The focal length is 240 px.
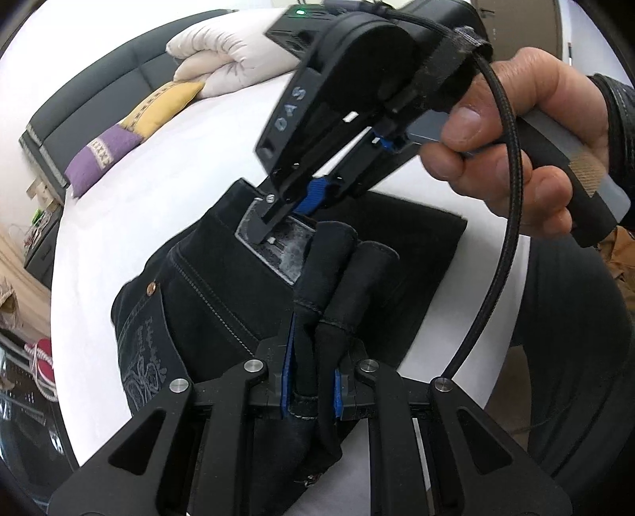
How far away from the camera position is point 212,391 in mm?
68

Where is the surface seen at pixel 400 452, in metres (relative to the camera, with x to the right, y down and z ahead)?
(0.021, 0.047, 0.043)

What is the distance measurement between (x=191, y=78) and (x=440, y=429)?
1615mm

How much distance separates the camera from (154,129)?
36.00 inches

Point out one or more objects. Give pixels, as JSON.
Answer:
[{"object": "rolled white duvet", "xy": [226, 56]}, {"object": "bed", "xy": [159, 191]}, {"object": "black cable", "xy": [511, 239]}]

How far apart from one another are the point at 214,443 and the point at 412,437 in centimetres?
5.0

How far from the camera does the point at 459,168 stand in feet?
0.30

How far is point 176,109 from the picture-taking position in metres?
0.96

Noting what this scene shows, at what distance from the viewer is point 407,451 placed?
0.141 ft

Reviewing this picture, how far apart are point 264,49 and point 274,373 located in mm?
1151

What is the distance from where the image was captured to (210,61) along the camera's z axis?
2.776 ft

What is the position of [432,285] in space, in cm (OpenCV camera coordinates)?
(9.6, 2.1, 18.0)

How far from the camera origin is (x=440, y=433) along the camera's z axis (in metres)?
0.05

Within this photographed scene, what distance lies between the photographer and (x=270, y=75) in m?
0.85
